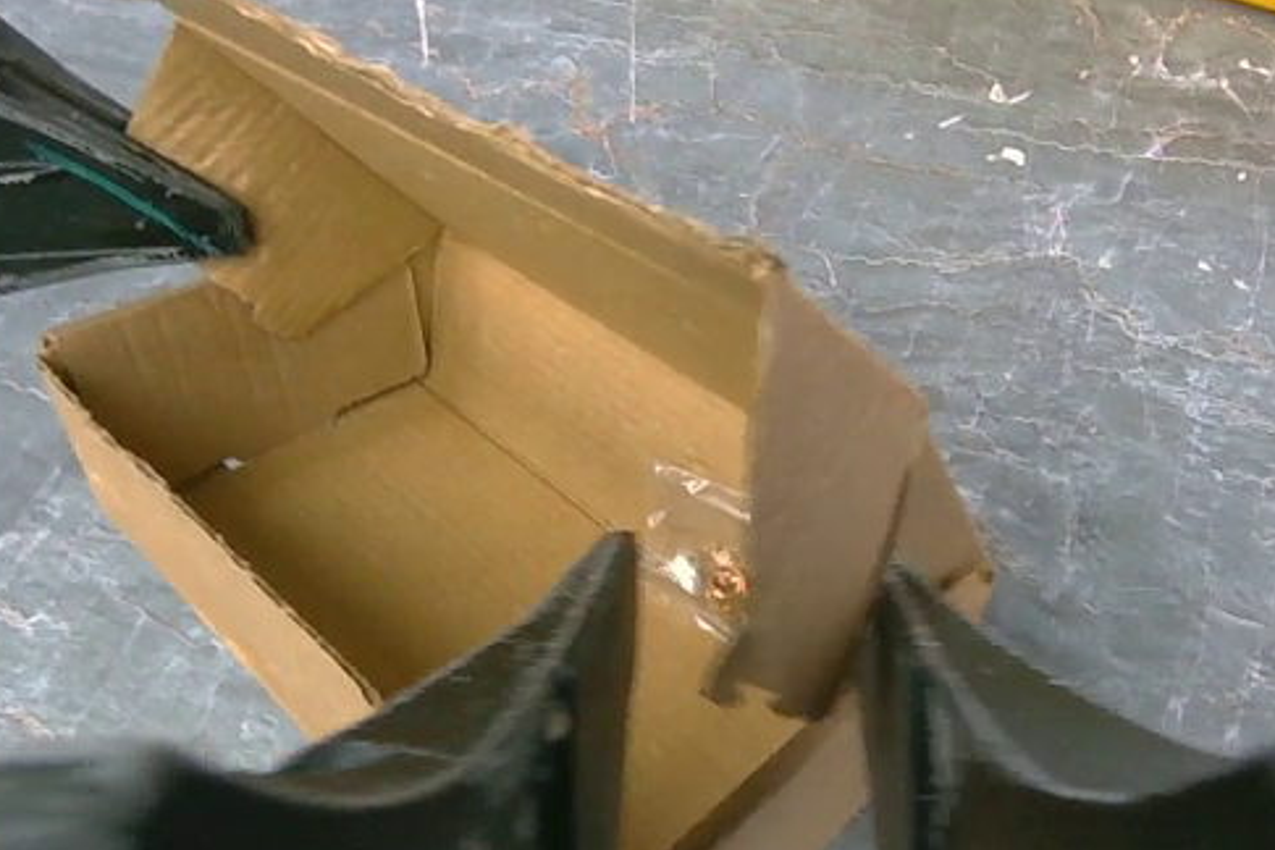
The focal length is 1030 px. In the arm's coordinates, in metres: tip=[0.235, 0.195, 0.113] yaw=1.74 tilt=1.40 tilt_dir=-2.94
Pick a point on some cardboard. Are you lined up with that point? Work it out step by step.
Cardboard: at (360, 436)
Spot straight below the gripper: (820, 728)
Offset right in the image ≈ -0.120 m
Offset up in the image ≈ 0.080 m
Image right, in the arm's axes = (cos(yaw), sin(yaw)) = (cos(1.74), sin(1.74)) = (-0.168, 0.986)
Image up, in the arm's axes = (-sin(yaw), cos(yaw)) = (-0.986, -0.168)
Move = offset right × image right + offset up × image up = -0.120 × (-0.168, 0.986) + 0.080 × (-0.986, -0.168) = (-0.059, -0.132) m
Target = tip + move = (0.235, 0.195) + (-0.059, -0.132) = (0.176, 0.063) m
Distance to move = √((-0.059)² + (-0.132)²) = 0.145 m
Lined up (within 0.02 m)? 0.145 ≥ 0.02, so no
